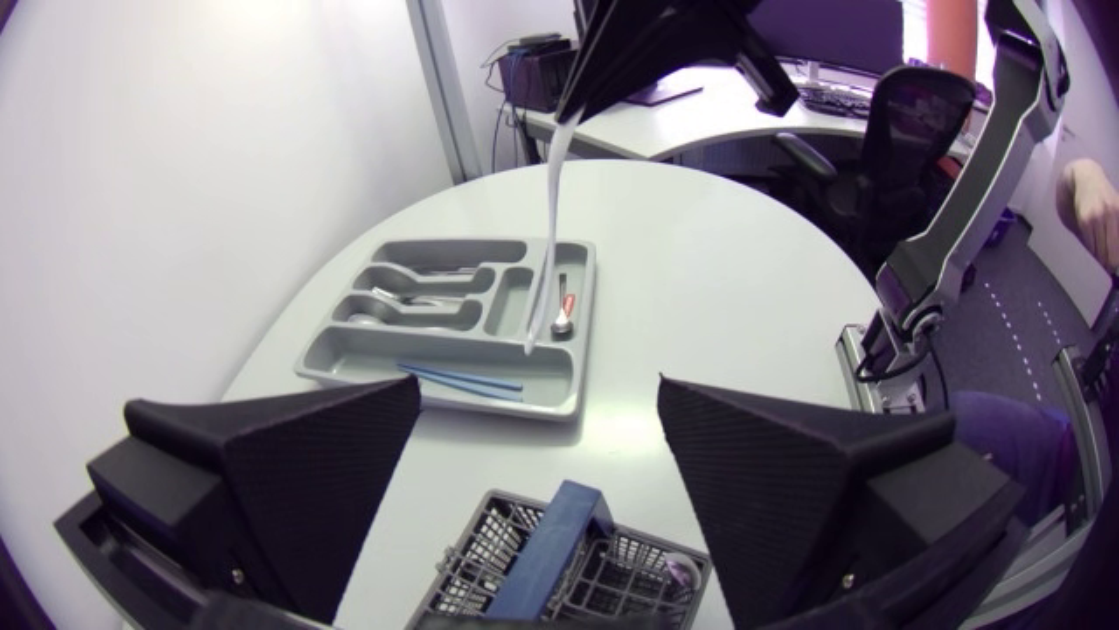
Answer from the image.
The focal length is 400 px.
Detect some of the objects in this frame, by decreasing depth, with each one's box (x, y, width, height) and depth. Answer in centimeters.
1. white desk: [526, 66, 339, 95]; 107.4 cm
2. black keyboard: [799, 88, 72, 31]; 105.5 cm
3. gray cutlery tray: [295, 240, 301, 182]; 55.2 cm
4. white desk: [226, 161, 652, 467]; 52.1 cm
5. metal spoon: [664, 553, 37, 37]; 16.0 cm

